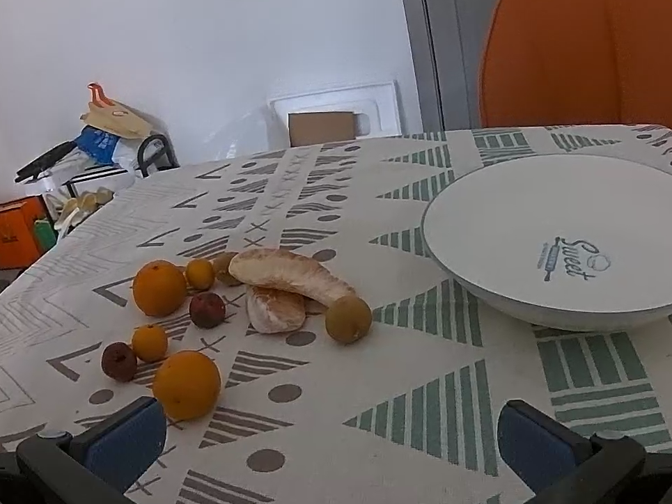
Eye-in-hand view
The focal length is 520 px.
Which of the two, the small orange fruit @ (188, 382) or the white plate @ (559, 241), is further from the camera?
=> The white plate
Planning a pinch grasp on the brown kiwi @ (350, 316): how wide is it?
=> About 2.8 centimeters
